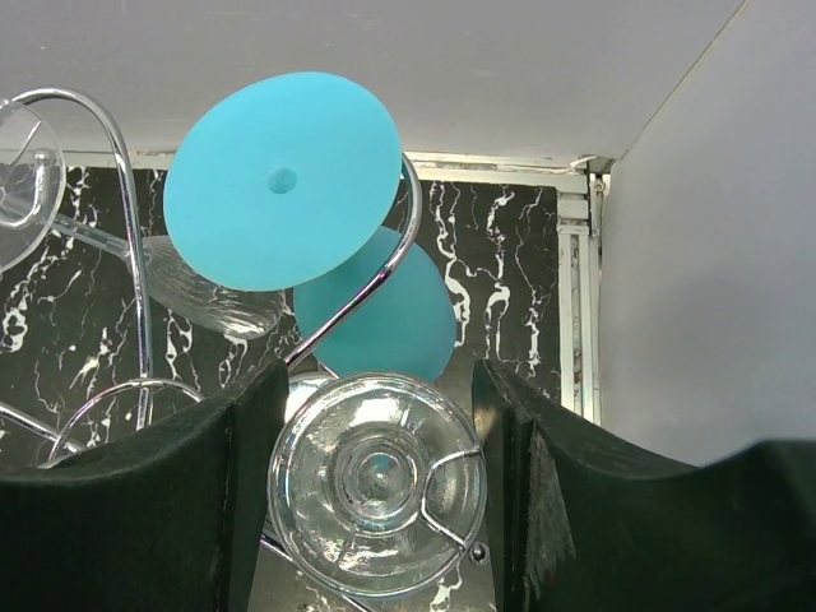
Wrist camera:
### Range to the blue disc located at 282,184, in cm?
15.2 cm

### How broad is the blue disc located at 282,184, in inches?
2.9 in

